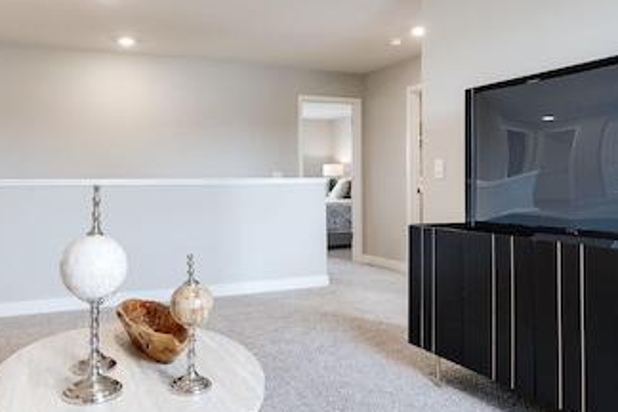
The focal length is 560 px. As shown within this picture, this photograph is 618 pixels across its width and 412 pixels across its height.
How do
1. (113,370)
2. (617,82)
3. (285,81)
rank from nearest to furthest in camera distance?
(113,370)
(617,82)
(285,81)

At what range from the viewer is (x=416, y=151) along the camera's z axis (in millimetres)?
6101

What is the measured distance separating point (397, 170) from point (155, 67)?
285cm

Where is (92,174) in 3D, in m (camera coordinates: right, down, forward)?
(-2.19, -0.32, 5.61)

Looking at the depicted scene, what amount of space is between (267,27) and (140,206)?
188 centimetres

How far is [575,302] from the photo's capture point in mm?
2105

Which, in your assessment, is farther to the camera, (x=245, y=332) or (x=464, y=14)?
(x=245, y=332)

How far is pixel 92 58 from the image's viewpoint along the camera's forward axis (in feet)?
18.2

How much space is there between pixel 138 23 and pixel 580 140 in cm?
370

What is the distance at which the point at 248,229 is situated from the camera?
508 centimetres

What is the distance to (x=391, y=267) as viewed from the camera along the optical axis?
252 inches

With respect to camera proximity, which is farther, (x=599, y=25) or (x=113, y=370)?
(x=599, y=25)

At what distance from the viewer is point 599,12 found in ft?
7.95

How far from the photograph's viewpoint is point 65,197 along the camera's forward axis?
4350 mm

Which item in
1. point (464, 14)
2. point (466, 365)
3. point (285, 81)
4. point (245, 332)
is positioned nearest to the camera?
point (466, 365)

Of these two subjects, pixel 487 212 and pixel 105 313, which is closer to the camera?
pixel 487 212

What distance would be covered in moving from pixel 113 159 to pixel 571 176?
15.0 feet

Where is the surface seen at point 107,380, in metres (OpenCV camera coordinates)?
(-0.55, 0.48, 1.52)

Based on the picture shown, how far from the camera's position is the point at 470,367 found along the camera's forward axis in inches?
101

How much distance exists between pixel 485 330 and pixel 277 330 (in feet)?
5.35

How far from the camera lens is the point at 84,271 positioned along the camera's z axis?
1483mm

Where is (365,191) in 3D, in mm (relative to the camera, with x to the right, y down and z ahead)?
(687, -179, 6955)

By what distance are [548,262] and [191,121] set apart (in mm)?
4505
